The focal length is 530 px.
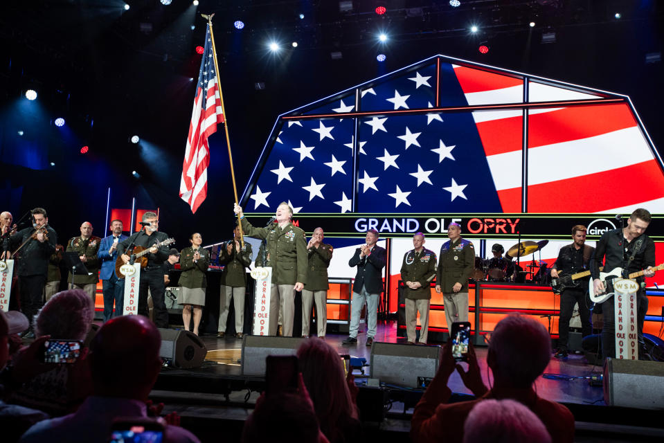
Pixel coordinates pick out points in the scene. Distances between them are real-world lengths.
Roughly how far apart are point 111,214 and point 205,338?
713 centimetres

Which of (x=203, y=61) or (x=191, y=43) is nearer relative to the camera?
(x=203, y=61)

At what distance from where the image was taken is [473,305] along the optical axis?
8914mm

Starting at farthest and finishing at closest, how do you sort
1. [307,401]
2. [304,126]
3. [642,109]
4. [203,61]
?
[304,126] > [642,109] > [203,61] > [307,401]

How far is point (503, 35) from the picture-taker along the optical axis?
11281 mm

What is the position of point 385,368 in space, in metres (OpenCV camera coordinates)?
(0.45, 1.25, 4.50)

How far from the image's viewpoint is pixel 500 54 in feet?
37.3

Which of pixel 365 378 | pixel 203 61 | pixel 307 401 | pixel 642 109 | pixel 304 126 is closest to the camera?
pixel 307 401

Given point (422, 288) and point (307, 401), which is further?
point (422, 288)

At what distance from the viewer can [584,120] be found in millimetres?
10812

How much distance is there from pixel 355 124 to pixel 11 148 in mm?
7935

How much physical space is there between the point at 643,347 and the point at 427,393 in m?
5.11

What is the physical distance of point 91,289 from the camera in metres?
8.90

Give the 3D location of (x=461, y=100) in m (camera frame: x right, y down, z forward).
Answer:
(2.84, -2.65, 11.63)

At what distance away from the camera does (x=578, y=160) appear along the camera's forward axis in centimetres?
1080

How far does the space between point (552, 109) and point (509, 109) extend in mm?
851

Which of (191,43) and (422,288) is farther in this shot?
(191,43)

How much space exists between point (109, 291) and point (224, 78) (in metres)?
6.87

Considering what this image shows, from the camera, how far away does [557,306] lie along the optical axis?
27.4 ft

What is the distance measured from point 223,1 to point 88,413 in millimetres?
11396

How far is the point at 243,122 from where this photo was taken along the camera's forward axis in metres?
12.8

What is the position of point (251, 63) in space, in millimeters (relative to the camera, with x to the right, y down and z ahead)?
(-1956, -3852, 12930)

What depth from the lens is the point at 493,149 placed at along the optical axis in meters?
11.4
